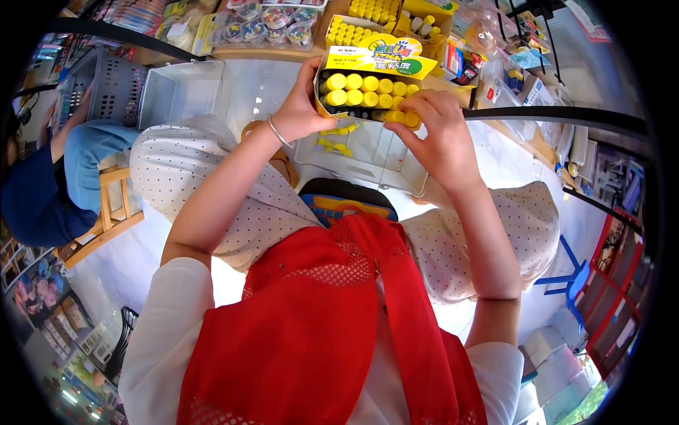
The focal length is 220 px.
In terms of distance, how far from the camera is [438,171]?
0.217 m

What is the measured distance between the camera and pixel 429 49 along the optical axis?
1.386 feet

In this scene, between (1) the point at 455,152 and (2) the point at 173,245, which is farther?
(2) the point at 173,245

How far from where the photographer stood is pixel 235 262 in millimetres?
377

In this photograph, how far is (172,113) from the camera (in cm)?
61.7

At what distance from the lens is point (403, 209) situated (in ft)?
2.093

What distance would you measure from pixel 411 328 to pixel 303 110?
0.909ft

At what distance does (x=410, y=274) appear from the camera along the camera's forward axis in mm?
220

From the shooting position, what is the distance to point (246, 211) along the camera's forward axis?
364 millimetres

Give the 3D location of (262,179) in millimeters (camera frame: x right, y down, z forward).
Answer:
(-126, -63, 409)

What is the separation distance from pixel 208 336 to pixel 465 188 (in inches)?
12.19

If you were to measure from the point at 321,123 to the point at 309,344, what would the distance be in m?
0.255

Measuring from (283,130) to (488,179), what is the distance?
0.784 metres

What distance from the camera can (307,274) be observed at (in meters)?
0.280

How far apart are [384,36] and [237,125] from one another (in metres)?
0.618

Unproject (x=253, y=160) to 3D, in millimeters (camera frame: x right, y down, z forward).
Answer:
(-101, -70, 281)

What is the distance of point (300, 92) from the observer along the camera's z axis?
0.828 feet

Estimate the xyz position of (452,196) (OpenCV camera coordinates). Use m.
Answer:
(0.147, -0.018, 0.226)

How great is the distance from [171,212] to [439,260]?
0.470 meters
